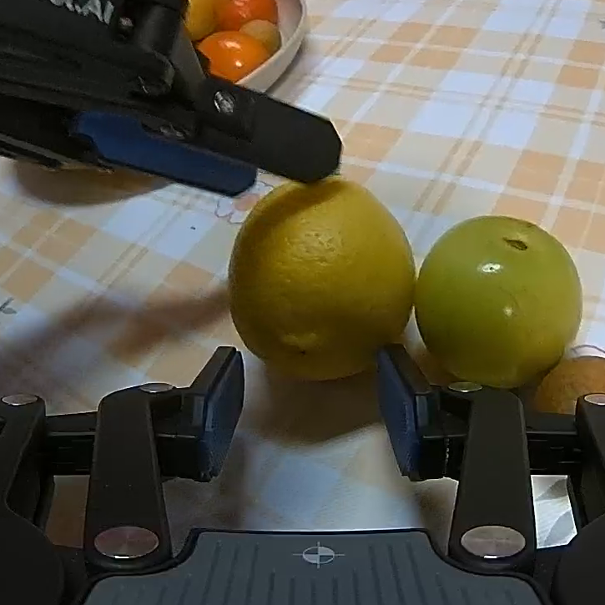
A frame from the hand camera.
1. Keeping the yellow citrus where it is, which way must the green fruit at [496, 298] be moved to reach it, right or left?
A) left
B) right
A
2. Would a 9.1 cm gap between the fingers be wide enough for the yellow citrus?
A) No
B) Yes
B
